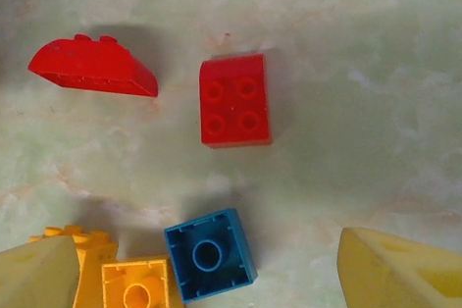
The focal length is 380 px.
1. For a viewer looking at a mirror reflection of this photo, which item sits on the left-hand side, the yellow brick at (140, 296) or the square red brick at (235, 101)?
the square red brick
2. If the robot grabbed the square red brick at (235, 101) when it meant to grab the yellow brick at (140, 296), did it err to the right or left?
right
